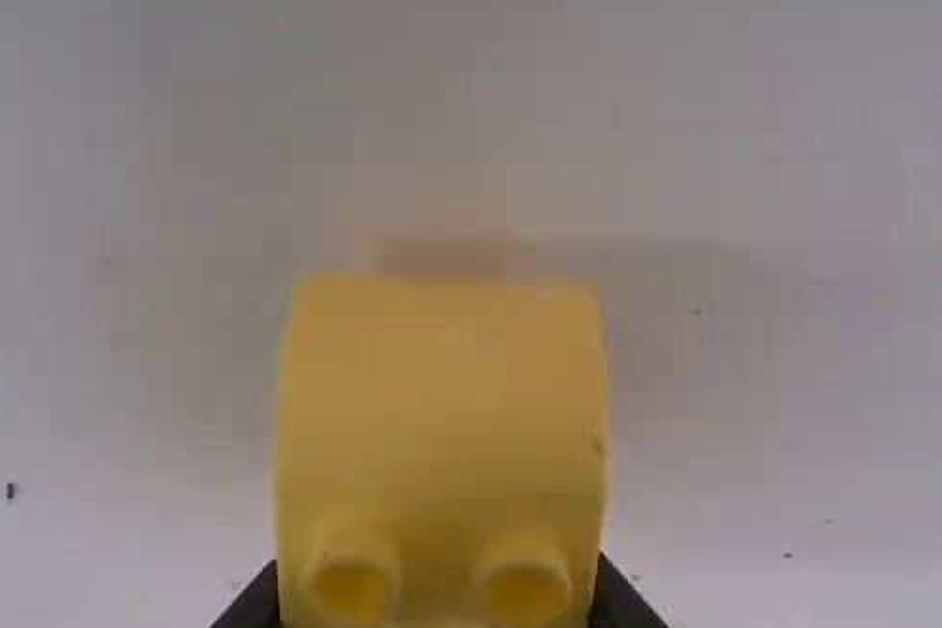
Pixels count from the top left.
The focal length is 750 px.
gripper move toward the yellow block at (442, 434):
Right by 0.0 inches / up by 1.2 inches / back by 0.4 inches
